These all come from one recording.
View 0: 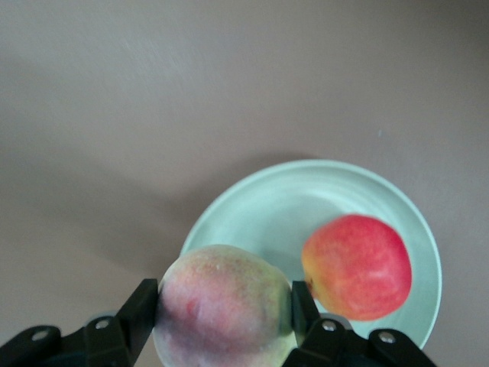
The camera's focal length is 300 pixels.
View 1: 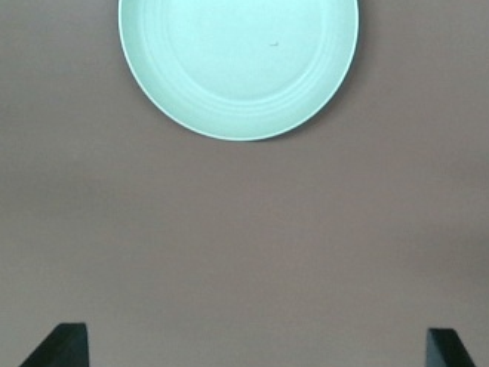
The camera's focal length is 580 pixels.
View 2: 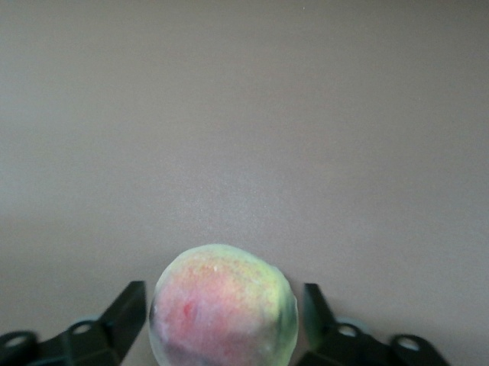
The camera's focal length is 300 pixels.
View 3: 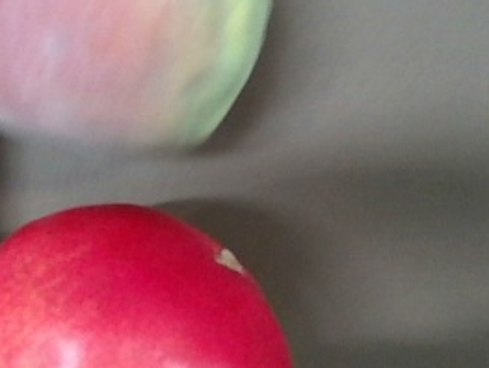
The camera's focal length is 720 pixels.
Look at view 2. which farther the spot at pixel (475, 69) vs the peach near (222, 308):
spot at pixel (475, 69)
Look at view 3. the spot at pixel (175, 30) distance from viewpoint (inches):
5.1
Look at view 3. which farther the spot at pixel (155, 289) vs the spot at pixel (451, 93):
spot at pixel (451, 93)
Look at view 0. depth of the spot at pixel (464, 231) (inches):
10.9
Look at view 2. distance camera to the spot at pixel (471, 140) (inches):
7.9
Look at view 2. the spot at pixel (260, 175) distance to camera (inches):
8.5
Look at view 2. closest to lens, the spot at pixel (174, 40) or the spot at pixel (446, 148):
spot at pixel (446, 148)
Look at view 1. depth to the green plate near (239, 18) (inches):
21.2
